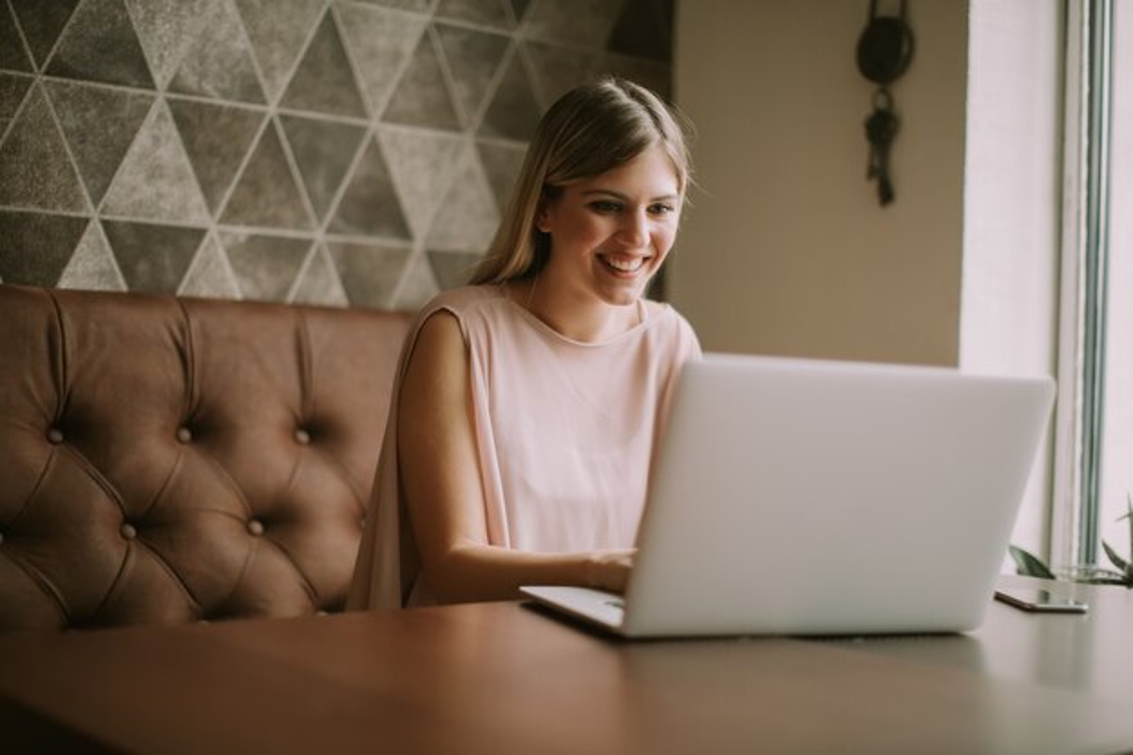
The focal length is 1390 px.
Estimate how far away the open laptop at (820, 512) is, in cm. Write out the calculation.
Edge pixels: (522, 588), (981, 618)
Physical span ≈ 34.1 cm
Apparent span = √((981 − 522)² + (618 − 588)²) = 460 px
Distance = focal length × physical span ÷ apparent span = 1390 × 34.1 ÷ 460 = 103.0 cm
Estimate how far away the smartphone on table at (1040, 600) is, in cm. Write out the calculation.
Edge pixels: (995, 600), (1086, 603)
Physical span ≈ 8.4 cm
Apparent span = √((1086 − 995)² + (603 − 600)²) = 91 px
Distance = focal length × physical span ÷ apparent span = 1390 × 8.4 ÷ 91 = 128.3 cm
